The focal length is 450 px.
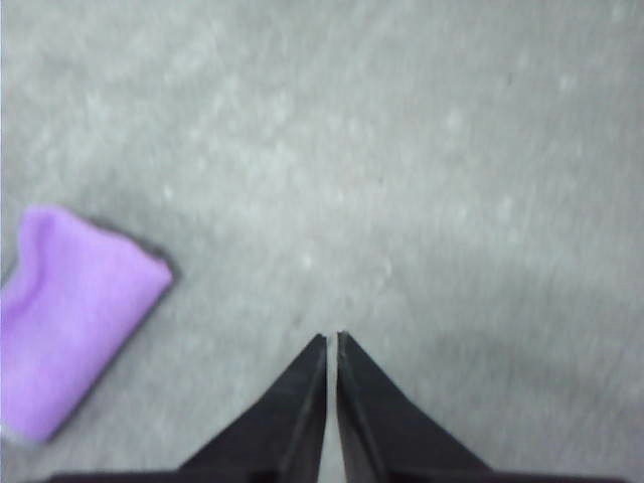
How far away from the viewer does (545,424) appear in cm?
23.2

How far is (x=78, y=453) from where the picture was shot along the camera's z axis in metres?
0.258

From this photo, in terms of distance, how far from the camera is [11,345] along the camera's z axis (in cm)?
29.3

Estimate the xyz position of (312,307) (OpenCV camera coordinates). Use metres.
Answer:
(-0.011, 0.042, 0.282)

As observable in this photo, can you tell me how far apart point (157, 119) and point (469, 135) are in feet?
0.839

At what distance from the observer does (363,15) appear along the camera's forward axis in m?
0.417

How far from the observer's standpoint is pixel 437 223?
299 millimetres

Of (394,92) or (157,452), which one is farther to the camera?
(394,92)

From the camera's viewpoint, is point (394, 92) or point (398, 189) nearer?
point (398, 189)

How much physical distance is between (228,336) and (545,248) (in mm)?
202

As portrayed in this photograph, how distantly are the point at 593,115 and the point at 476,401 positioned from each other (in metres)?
0.221

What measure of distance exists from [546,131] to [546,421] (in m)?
0.197

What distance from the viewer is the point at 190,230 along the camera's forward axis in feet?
1.066

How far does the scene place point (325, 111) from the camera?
0.365 m

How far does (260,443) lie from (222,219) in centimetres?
26.5

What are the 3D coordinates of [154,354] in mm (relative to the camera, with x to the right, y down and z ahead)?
(-109, 71, 282)

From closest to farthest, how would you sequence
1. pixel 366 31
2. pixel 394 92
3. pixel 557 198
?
pixel 557 198
pixel 394 92
pixel 366 31

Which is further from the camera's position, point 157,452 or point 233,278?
point 233,278

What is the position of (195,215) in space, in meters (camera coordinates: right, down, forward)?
(-0.098, -0.018, 0.331)

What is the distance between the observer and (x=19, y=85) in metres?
0.440

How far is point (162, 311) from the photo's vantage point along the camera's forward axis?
29.6 cm

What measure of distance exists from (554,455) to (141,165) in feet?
1.112

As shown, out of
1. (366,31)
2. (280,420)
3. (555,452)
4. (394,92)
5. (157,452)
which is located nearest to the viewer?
(280,420)
